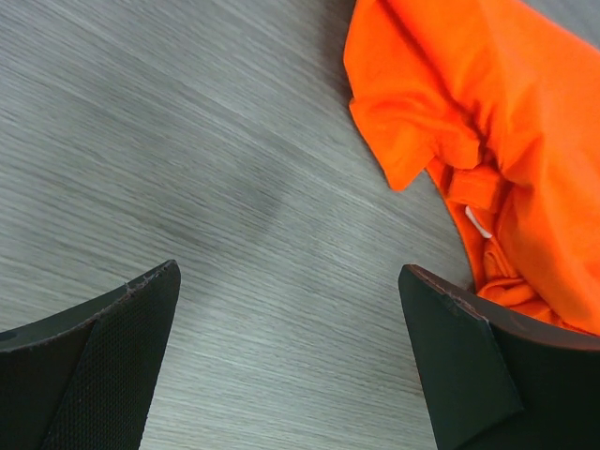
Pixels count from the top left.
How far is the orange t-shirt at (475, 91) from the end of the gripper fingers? Approx. 0.151m
